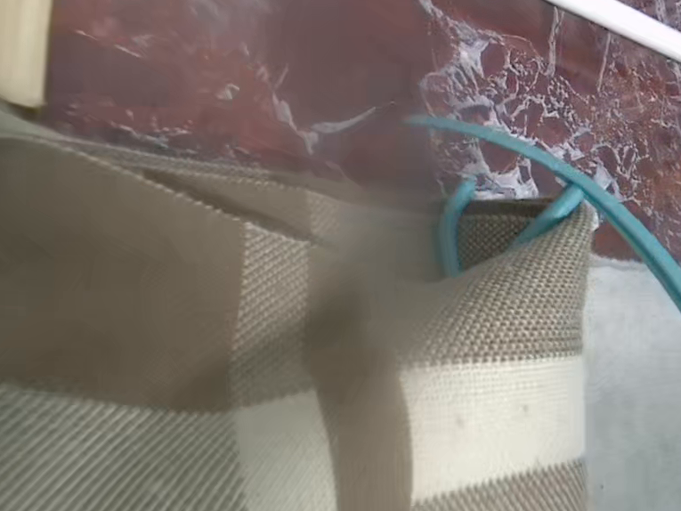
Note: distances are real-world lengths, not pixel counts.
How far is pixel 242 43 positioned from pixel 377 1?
7.7cm

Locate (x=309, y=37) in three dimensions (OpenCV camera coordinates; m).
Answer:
(-0.014, -0.083, 0.250)

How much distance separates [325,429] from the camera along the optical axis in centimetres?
15.0

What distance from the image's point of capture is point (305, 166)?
23.6 cm

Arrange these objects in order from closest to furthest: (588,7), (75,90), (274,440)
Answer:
(274,440)
(75,90)
(588,7)

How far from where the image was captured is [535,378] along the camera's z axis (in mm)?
182

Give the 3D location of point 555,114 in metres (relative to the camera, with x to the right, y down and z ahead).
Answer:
(0.112, -0.069, 0.335)

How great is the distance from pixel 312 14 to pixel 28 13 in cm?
11.6

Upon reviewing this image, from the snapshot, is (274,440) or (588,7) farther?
(588,7)

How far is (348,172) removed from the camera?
0.248 metres

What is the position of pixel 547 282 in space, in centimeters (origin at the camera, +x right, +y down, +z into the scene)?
(6.2, 0.8, 19.0)

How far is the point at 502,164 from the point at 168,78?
0.168m

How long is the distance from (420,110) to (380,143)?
31mm

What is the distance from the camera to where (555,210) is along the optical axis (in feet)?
0.693

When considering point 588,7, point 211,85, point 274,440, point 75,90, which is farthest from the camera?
point 588,7

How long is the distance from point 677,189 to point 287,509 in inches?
13.60

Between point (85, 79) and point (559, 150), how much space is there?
241mm

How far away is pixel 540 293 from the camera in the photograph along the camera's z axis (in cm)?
18.7

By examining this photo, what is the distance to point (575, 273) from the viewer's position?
0.646ft

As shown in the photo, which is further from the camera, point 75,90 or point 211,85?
point 211,85

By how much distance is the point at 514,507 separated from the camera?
178mm

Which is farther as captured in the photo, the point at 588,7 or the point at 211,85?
the point at 588,7

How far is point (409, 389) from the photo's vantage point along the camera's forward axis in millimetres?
157
